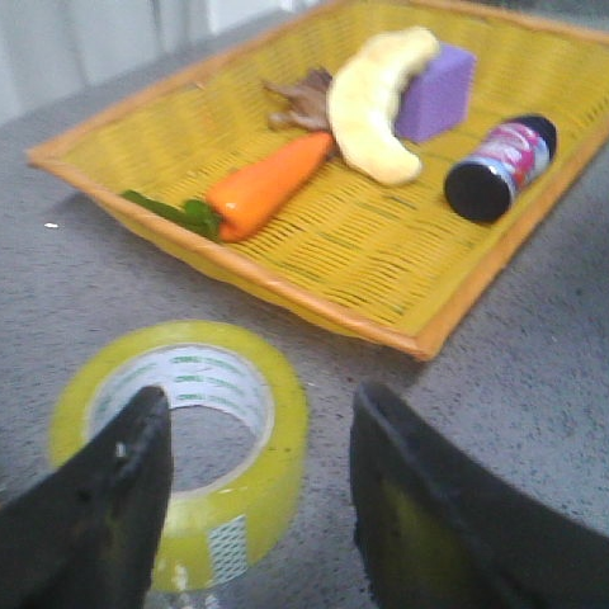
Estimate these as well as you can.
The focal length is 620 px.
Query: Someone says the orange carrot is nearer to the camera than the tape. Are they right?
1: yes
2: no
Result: 2
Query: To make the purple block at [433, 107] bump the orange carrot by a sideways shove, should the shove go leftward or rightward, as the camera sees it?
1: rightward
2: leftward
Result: 2
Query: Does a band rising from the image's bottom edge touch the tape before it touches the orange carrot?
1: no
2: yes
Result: 2
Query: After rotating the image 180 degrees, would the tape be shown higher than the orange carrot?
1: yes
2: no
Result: 1
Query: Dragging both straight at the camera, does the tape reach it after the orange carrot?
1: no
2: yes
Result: 1
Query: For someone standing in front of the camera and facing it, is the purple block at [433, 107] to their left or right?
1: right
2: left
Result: 2
